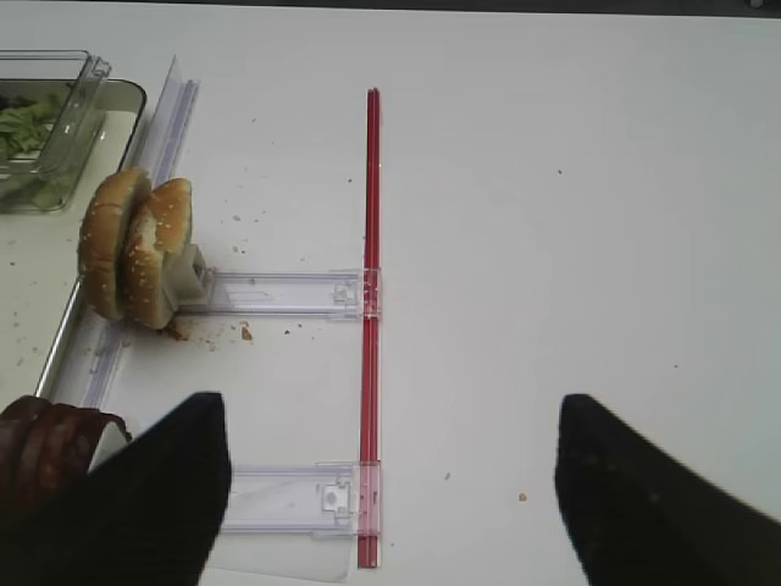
For alignment with the meat patties at 43,446, the direction of travel is left.
The distance from the camera to the meat patties at 43,446 is 27.2 centimetres.
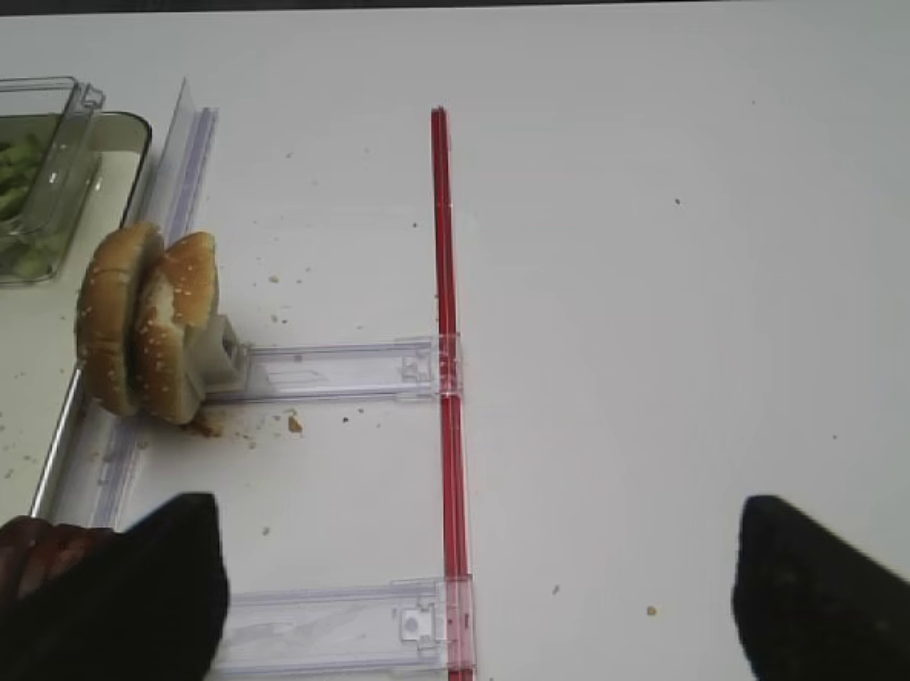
For alignment with the red strip at 444,385, the direction of travel is left.
The distance from the camera to the red strip at 444,385 is 39.9 centimetres.
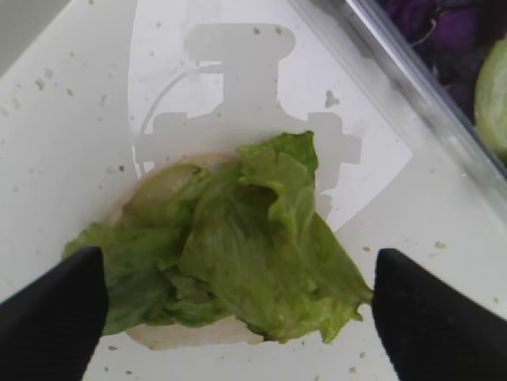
The distance from the camera to the lettuce at 238,239 is 13.8 centimetres.
